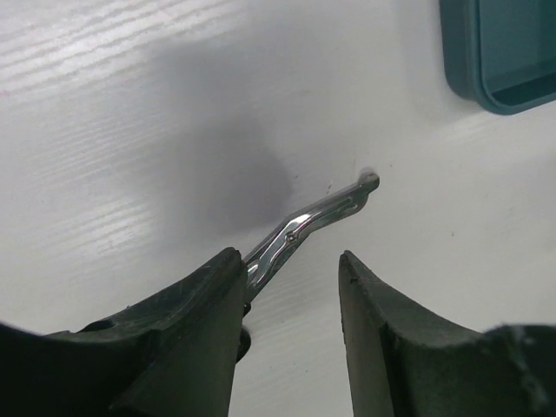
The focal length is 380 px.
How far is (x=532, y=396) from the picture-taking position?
0.092ft

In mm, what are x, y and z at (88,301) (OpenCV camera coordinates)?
(-92, 45, 188)

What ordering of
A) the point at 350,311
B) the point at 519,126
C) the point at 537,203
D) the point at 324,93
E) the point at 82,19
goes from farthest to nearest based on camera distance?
the point at 537,203 → the point at 519,126 → the point at 324,93 → the point at 82,19 → the point at 350,311

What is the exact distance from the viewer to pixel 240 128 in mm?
174

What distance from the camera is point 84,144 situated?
163mm

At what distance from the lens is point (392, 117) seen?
188 millimetres

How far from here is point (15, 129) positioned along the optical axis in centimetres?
15.6

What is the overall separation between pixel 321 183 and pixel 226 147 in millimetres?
51

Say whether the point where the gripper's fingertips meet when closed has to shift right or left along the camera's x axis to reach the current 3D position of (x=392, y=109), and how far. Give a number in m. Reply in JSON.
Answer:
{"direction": "right", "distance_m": 0.052}

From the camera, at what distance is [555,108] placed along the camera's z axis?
207 mm

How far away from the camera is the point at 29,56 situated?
0.485 ft

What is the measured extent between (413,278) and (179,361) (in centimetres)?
18.7

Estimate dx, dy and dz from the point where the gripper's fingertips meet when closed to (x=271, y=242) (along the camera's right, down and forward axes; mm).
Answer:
(-8, 0, 49)

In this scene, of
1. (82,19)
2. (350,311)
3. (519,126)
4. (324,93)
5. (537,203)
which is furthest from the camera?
(537,203)

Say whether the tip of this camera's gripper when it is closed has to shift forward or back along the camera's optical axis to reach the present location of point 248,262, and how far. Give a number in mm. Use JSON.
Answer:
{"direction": "forward", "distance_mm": 50}

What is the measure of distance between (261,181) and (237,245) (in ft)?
0.118

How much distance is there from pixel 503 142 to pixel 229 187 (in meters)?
0.157

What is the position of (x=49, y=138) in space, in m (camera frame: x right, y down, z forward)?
(-0.093, -0.029, 0.159)

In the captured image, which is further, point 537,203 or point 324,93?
point 537,203

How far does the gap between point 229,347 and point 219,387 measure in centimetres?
1.4

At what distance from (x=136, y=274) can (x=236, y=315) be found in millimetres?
79

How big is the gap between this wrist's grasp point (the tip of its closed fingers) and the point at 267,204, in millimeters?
47

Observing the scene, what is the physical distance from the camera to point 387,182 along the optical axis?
7.91 inches

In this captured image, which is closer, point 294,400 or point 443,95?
point 443,95

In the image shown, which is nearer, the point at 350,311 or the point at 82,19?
the point at 350,311

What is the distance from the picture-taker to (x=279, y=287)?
0.689 feet

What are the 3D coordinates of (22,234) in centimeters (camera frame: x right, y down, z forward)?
(-11.1, 1.1, 17.1)
